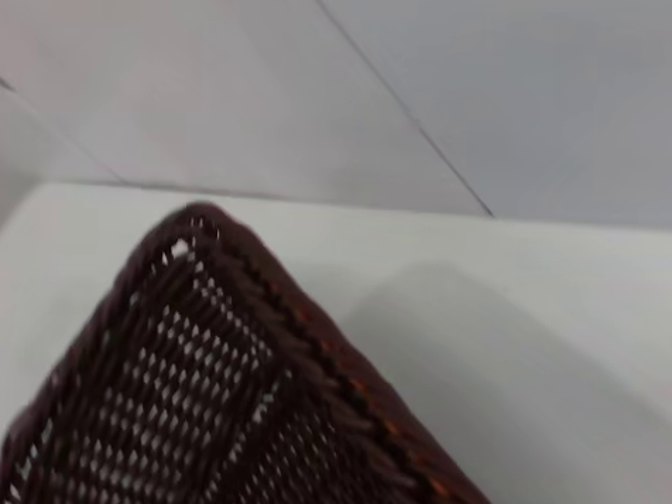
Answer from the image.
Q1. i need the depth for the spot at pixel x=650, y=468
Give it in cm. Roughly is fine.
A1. 31 centimeters

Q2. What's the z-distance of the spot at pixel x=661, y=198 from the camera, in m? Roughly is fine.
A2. 0.35 meters

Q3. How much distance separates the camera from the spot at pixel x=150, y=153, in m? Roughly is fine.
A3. 0.63 meters

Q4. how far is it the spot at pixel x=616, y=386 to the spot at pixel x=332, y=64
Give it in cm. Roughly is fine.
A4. 18 centimeters

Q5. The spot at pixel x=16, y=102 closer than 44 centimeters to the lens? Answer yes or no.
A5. no

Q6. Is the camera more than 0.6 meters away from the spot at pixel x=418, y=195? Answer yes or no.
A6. no

